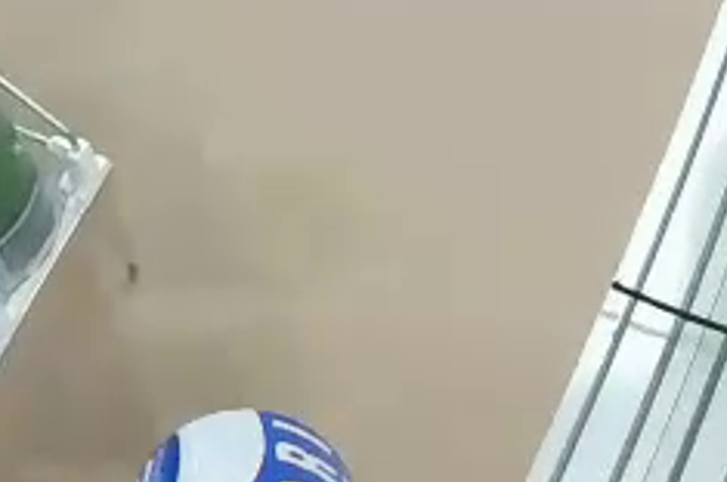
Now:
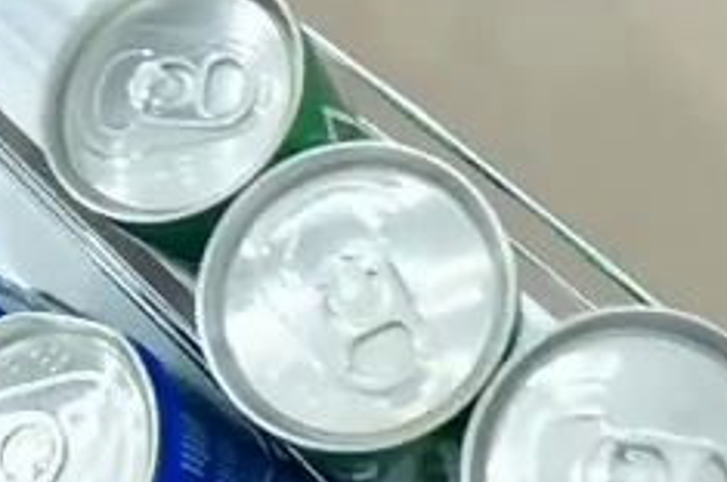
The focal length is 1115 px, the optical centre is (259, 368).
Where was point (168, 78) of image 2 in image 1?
out of view
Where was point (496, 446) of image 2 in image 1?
out of view
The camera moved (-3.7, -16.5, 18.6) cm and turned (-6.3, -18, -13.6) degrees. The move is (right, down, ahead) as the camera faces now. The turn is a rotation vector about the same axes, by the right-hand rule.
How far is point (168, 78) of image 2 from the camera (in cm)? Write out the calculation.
Same point in image 1: out of view, so can't triangulate
Estimated depth: about 19.6 cm
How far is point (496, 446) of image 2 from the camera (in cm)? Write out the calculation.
Same point in image 1: out of view, so can't triangulate
Estimated depth: about 16.4 cm
